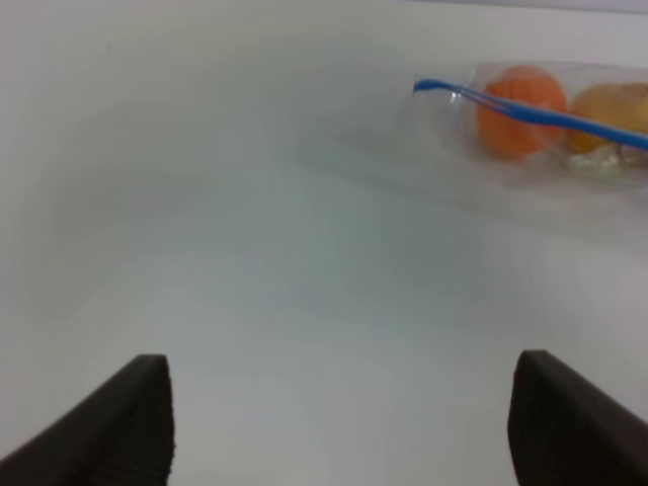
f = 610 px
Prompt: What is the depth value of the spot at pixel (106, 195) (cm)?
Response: Relative to the camera, the spot at pixel (106, 195) sits at a depth of 52.9 centimeters.

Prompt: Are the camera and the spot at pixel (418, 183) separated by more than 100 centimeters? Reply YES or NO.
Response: NO.

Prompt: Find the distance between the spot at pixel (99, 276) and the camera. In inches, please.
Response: The distance between the lens and the spot at pixel (99, 276) is 19.7 inches.

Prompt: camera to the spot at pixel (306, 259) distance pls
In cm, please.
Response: The distance from the camera to the spot at pixel (306, 259) is 52.2 centimeters.

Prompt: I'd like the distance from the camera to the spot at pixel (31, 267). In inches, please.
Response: In camera coordinates, the spot at pixel (31, 267) has a depth of 19.6 inches.

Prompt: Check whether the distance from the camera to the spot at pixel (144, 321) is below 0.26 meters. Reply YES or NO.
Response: NO.

